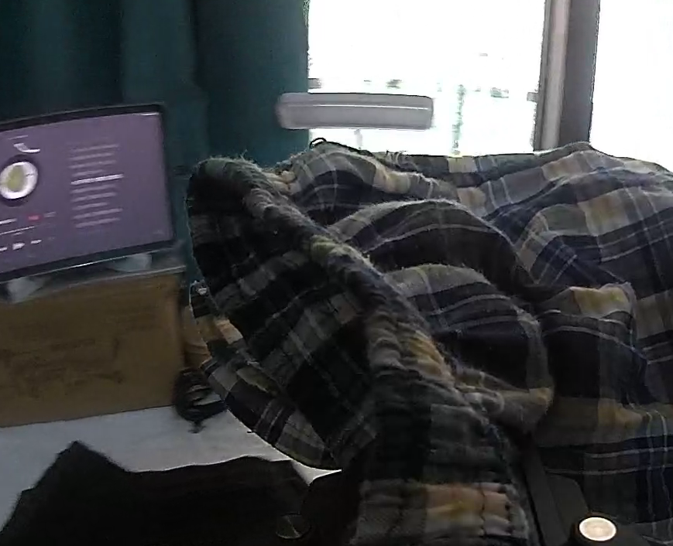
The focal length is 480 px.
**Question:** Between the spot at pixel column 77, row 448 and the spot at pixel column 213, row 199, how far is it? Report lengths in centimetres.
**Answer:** 32.6 cm

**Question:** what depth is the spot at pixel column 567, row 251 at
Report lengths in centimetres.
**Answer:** 14.3 cm

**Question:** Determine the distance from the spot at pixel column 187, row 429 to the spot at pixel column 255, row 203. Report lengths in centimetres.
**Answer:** 38.0 cm

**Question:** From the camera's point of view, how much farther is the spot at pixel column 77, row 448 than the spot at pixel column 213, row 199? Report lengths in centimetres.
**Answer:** 21.9 cm

